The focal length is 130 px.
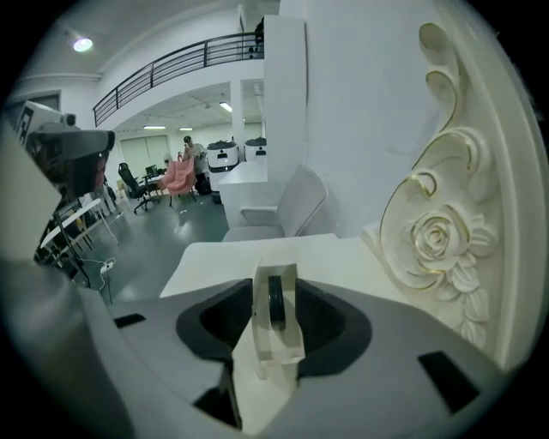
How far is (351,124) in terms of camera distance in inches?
11.44

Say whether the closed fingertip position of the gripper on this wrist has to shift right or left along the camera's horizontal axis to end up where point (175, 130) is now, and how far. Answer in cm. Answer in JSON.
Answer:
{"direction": "left", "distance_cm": 447.5}

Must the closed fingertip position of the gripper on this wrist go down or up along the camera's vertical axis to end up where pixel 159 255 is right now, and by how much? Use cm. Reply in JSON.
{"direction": "down", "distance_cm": 46.2}

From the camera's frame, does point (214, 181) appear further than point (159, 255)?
Yes

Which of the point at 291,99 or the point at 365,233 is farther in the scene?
the point at 291,99

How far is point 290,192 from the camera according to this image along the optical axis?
727mm

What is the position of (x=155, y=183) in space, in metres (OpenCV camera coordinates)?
(-3.212, -0.915, 2.727)

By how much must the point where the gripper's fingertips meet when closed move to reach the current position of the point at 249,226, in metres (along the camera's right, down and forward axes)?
(-0.195, 0.021, 0.922)

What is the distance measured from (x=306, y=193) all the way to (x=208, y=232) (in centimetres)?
167.8

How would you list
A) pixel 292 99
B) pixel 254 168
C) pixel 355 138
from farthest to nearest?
pixel 254 168
pixel 292 99
pixel 355 138

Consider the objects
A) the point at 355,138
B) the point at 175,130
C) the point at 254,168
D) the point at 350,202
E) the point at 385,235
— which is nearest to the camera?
the point at 385,235

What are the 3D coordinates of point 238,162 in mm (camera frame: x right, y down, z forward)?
(-650, -1015, 2232)

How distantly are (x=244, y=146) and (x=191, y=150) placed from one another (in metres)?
1.503

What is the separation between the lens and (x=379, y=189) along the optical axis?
233mm

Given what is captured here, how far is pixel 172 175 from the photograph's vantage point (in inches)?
94.28

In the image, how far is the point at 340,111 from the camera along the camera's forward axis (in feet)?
1.076

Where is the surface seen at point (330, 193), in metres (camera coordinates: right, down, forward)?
(0.223, -0.096, 0.485)

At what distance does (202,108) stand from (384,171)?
492.5cm

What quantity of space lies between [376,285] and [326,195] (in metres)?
0.275

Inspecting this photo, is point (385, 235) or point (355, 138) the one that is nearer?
point (385, 235)

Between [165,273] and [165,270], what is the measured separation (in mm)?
48

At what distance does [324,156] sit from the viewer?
504 millimetres

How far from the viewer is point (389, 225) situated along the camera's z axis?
14.3 cm

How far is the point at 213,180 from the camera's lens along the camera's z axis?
2159 millimetres

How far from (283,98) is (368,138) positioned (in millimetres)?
630

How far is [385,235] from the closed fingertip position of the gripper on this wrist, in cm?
17.1

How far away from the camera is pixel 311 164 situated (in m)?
0.677
